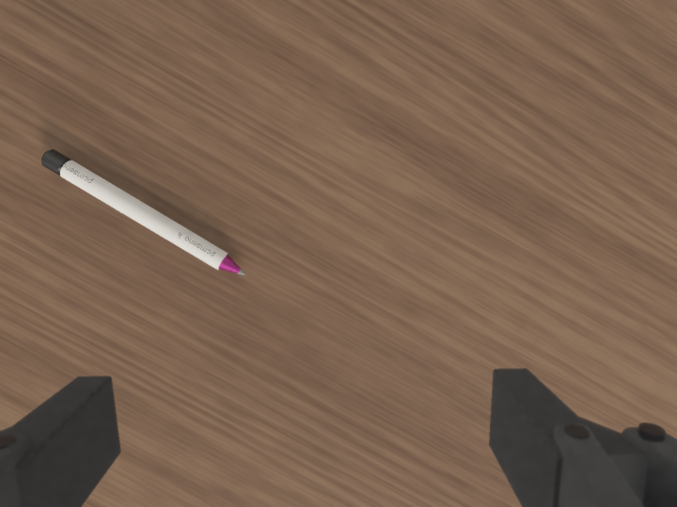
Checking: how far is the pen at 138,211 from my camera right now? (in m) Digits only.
0.208
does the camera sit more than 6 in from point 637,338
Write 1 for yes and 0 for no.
1
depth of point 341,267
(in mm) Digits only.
221
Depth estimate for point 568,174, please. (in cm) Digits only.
22.2
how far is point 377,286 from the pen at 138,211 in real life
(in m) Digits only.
0.114
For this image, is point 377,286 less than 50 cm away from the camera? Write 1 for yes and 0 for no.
1
